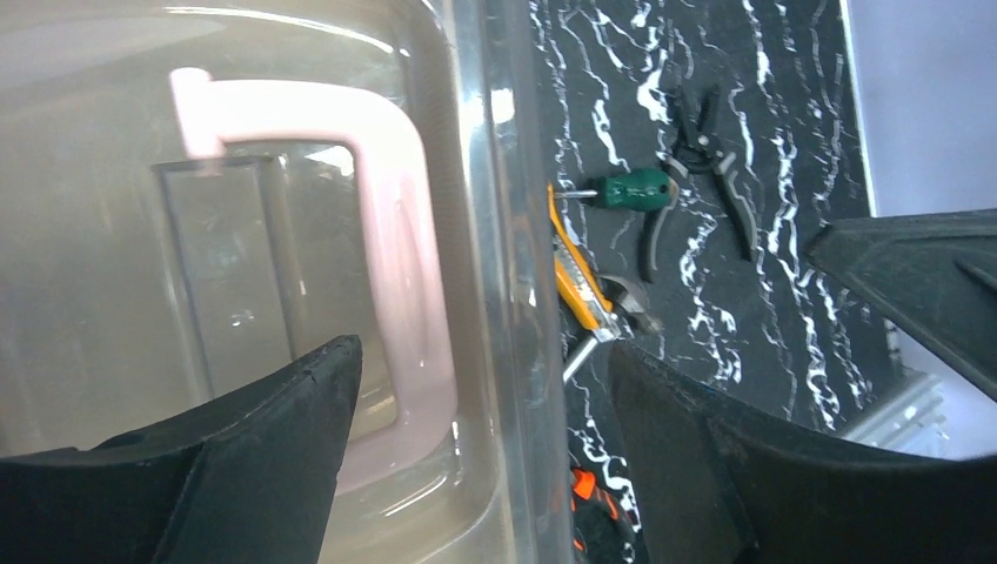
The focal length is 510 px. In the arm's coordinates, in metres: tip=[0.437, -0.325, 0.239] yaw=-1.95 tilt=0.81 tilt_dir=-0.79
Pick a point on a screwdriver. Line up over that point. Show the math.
Screwdriver: pixel (642, 190)
Where the gripper would land: (469, 339)
Gap right in the picture ≈ 0.208 m
Gap up in the picture ≈ 0.054 m
Picture right, in the arm's axes = (cos(yaw), sin(yaw)) = (cos(-1.95), sin(-1.95)) = (-0.370, -0.929)
Picture up, in the arm's axes = (-sin(yaw), cos(yaw)) = (0.929, -0.370)
Move = gap right × picture right + gap up × picture up = 0.208 × (-0.370, -0.929) + 0.054 × (0.929, -0.370) = (-0.027, -0.213) m
Goal = tip + move = (0.437, -0.325) + (-0.027, -0.213) = (0.410, -0.538) m
Distance to move = √((-0.027)² + (-0.213)²) = 0.215 m
Lined up already (within 0.02 m)? 0.215 ≥ 0.02, so no
